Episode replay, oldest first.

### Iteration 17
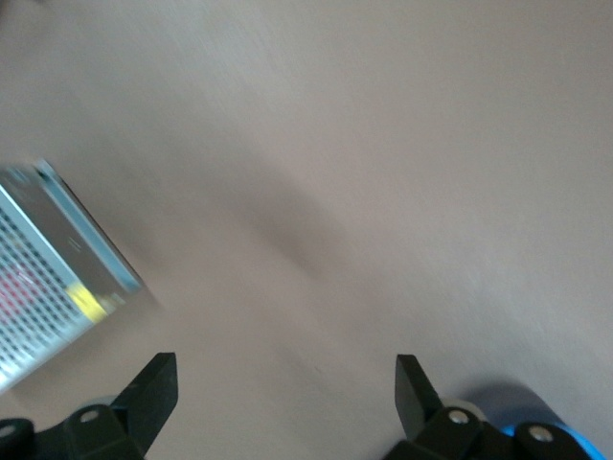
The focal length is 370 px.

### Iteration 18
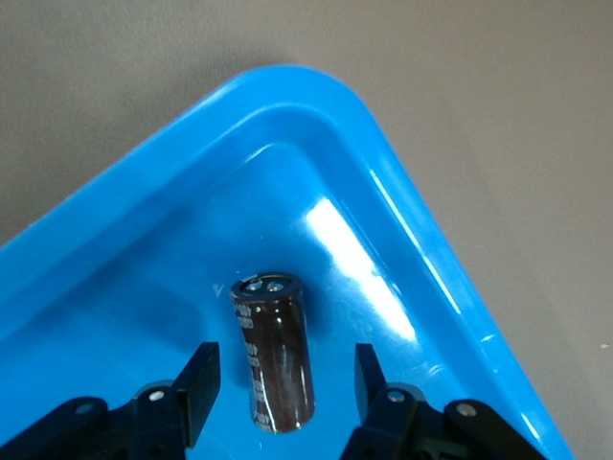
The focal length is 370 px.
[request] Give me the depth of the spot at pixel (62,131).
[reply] 5.5 inches
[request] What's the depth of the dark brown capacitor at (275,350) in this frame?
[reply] 5.7 inches

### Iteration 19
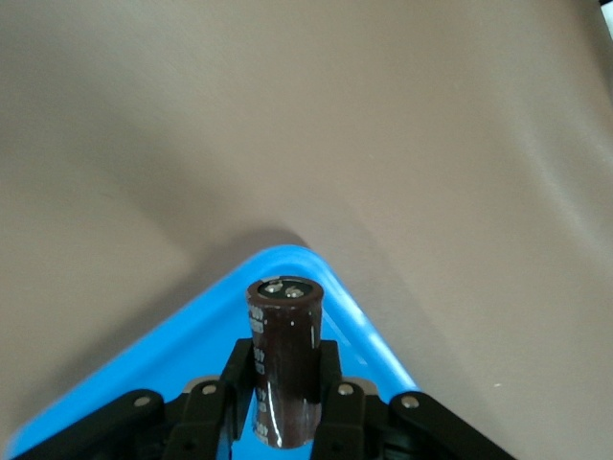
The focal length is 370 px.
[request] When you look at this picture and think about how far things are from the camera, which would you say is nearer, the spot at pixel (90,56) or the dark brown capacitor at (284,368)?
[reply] the dark brown capacitor at (284,368)
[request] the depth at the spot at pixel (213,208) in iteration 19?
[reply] 10.7 inches

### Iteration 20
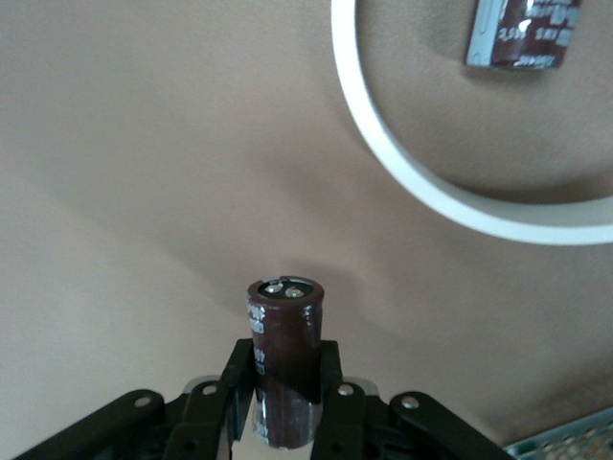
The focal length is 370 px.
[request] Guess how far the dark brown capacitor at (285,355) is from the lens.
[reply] 5.2 inches
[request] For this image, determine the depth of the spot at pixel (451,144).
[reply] 5.9 inches
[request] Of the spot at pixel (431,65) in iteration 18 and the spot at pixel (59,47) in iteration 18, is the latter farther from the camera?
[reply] no
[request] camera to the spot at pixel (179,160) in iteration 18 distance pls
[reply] 4.7 inches

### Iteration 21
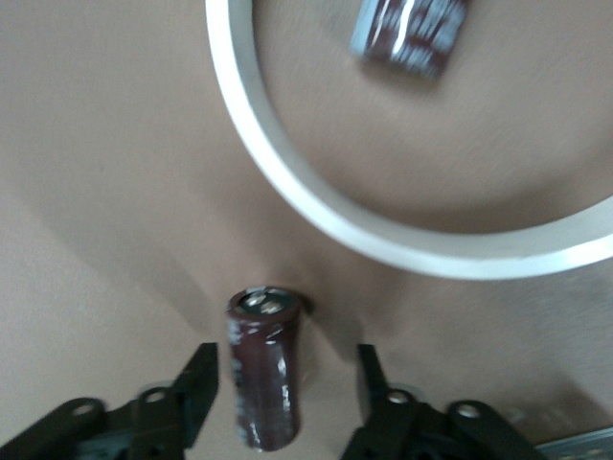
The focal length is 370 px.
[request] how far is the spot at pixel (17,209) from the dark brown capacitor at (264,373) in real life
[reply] 5.5 inches
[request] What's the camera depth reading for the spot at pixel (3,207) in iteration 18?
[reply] 5.6 inches
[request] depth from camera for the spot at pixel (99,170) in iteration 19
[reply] 10.1 inches
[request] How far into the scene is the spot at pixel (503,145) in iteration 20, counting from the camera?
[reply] 5.8 inches
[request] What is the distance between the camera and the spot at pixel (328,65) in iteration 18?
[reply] 6.0 inches
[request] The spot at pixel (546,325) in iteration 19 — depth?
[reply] 12.9 inches
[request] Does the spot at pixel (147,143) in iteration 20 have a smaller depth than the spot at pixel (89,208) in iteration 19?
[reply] yes
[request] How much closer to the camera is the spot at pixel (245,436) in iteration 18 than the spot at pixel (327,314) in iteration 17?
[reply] 2.3 inches
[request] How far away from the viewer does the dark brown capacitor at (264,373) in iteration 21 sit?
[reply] 5.7 inches
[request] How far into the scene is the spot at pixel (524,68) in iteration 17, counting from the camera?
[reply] 8.3 inches
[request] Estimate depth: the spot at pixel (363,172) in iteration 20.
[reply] 6.4 inches
